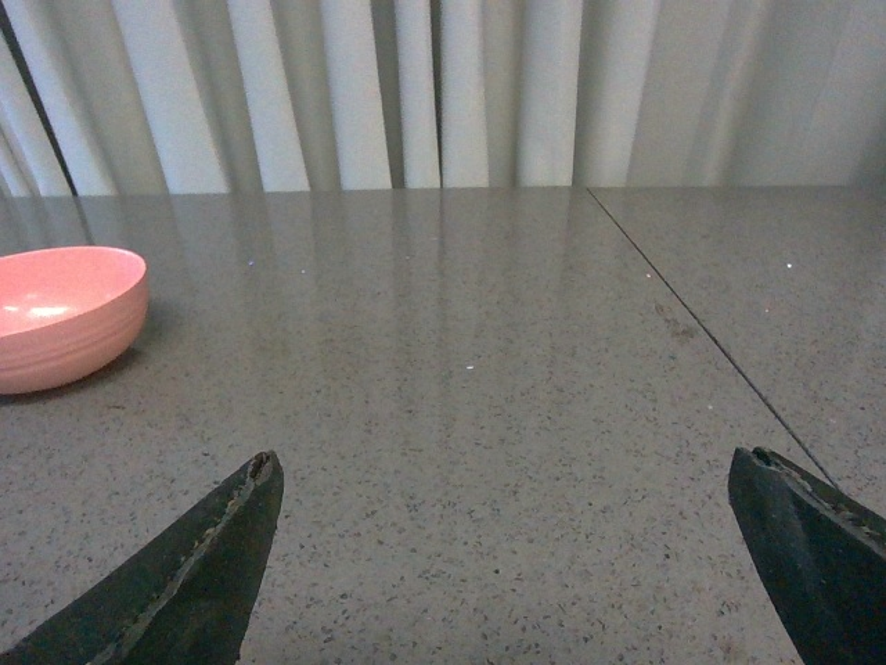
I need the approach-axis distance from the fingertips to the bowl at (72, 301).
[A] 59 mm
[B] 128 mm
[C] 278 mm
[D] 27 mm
C
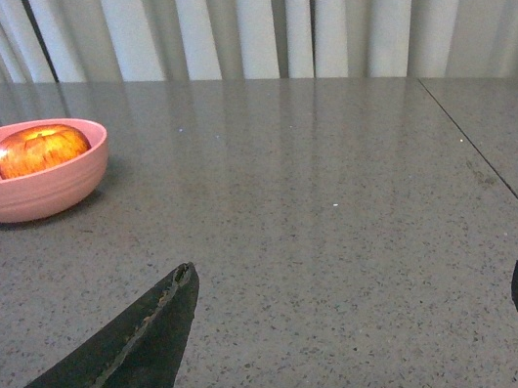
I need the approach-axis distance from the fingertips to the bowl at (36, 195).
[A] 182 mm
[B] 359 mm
A
